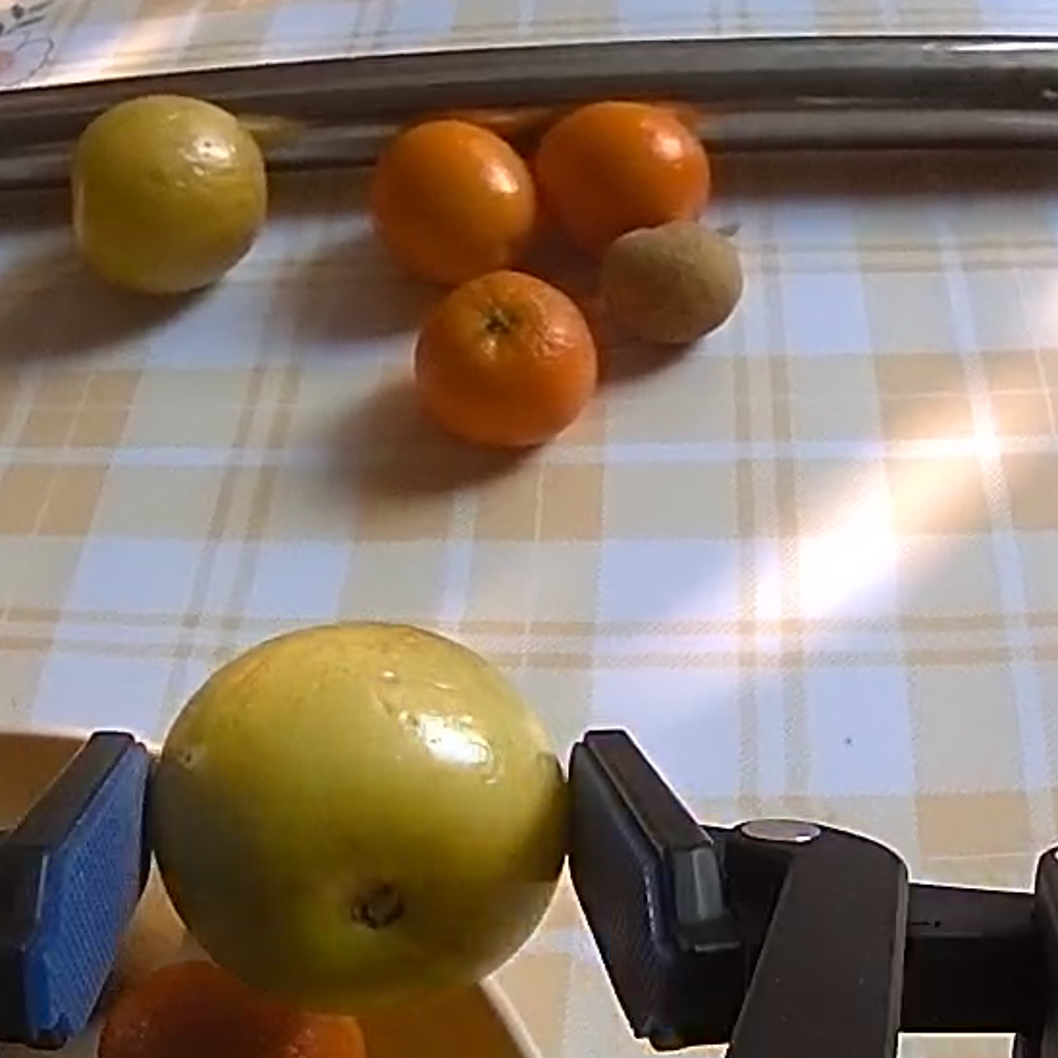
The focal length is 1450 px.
If the brown fruit at (667, 288) tows the orange at (505, 357) behind it, which way is the pair heading in the image, right or left?
right
Would the left-right distance between the orange at (505, 357) and the brown fruit at (667, 288) start shrinking if the orange at (505, 357) rolled toward the right of the picture?
yes
